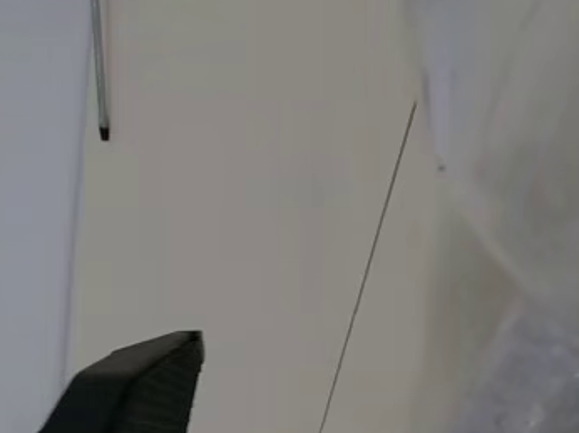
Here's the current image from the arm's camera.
The image puts the stem @ x=521, y=420 at a depth of 9.0 cm.
The estimated depth of the spot at pixel x=57, y=303 from the camera is 56.5 cm.
In this image, the depth of the spot at pixel x=61, y=188 is roughly 52.8 cm.
